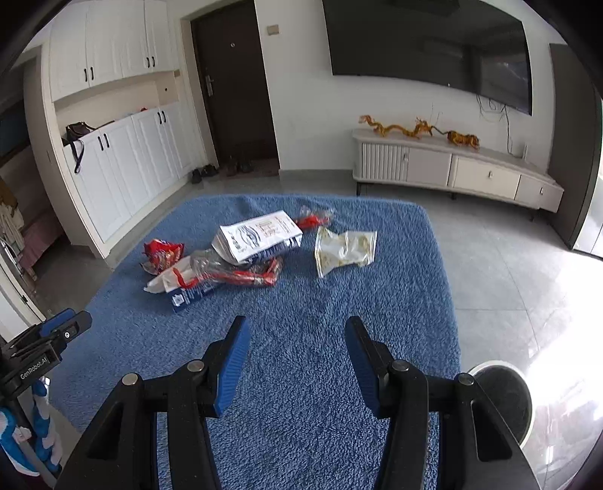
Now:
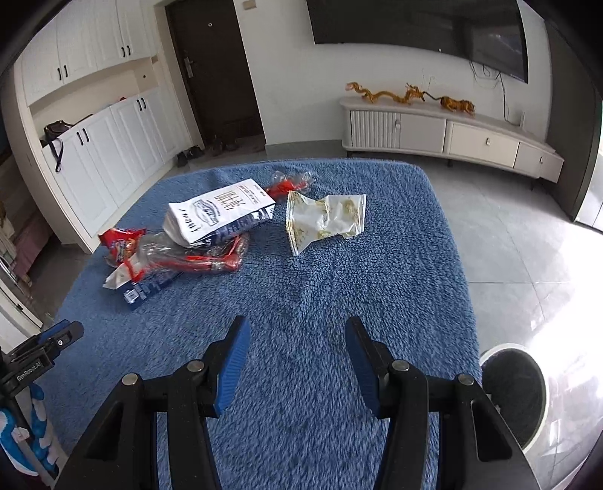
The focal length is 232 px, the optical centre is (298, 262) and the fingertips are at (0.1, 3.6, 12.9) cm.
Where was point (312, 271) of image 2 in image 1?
[334, 290]
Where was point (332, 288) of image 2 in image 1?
[349, 303]
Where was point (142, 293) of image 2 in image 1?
[187, 298]
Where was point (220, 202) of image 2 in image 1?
[260, 229]
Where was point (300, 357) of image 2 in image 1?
[325, 352]
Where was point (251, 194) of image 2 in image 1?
[284, 224]
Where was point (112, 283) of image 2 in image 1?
[157, 288]
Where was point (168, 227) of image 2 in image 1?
[218, 245]
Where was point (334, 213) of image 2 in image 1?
[351, 246]
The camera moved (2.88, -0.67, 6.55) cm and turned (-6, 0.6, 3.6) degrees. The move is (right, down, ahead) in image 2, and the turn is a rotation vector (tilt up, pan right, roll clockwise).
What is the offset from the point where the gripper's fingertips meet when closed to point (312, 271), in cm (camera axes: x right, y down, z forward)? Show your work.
Same point in image 1: (334, 290)
Lens distortion: small
Corrected for the turn = (334, 290) rotated by (6, -0.6, -3.6) degrees = (332, 263)
Disparity in x = 332 - 312 = 20 px
Pixels from centre = 332 - 298 = 34 px
Depth = (focal length · move right - pixels from centre · move ahead) / disparity = (232 · 2.88 - 34 · 6.55) / 20 = (668.16 - 222.7) / 20 = 445.46 / 20 = 22.3 cm
Right of the camera = (x - centre x) · depth / focal length = (312 - 298) · 22.3 / 232 = 1.3 cm
Down from the camera = (y - centre y) · depth / focal length = (271 - 262) · 22.3 / 232 = 0.9 cm
Offset = (right, down, depth) - fingertips = (1.3, 0.9, 22.3) - (0.1, 3.6, 12.9) = (1.2, -2.7, 9.4) cm
Would closing now pinch that exact spot? no
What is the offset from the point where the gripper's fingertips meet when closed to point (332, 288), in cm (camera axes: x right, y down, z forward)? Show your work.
Same point in image 1: (349, 303)
Lens distortion: small
Corrected for the turn = (349, 303) rotated by (6, -0.6, -3.6) degrees = (348, 275)
Disparity in x = 348 - 332 = 16 px
Pixels from centre = 348 - 298 = 50 px
Depth = (focal length · move right - pixels from centre · move ahead) / disparity = (232 · 2.88 - 50 · 6.55) / 16 = (668.16 - 327.5) / 16 = 340.66 / 16 = 21.3 cm
Right of the camera = (x - centre x) · depth / focal length = (332 - 298) · 21.3 / 232 = 3.1 cm
Down from the camera = (y - centre y) · depth / focal length = (288 - 262) · 21.3 / 232 = 2.4 cm
Offset = (right, down, depth) - fingertips = (3.1, 2.4, 21.3) - (0.1, 3.6, 12.9) = (3.0, -1.2, 8.4) cm
Would closing now pinch that exact spot? no
